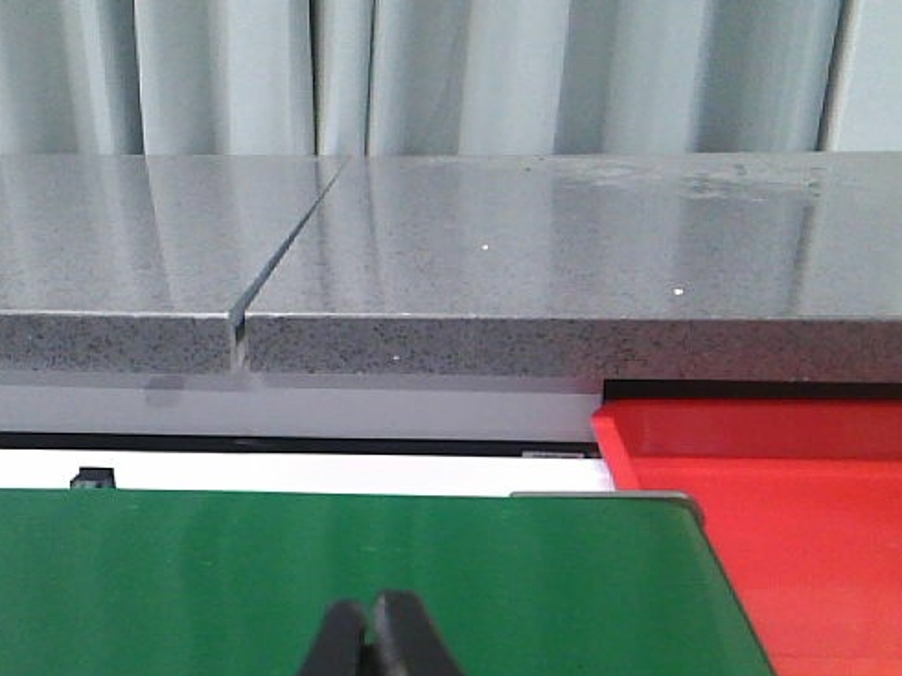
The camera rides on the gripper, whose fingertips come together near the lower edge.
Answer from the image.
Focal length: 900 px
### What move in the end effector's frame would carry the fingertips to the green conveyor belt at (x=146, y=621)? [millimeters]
left: 80; down: 105; forward: 173

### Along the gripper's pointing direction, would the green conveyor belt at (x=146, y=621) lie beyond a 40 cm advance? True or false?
false

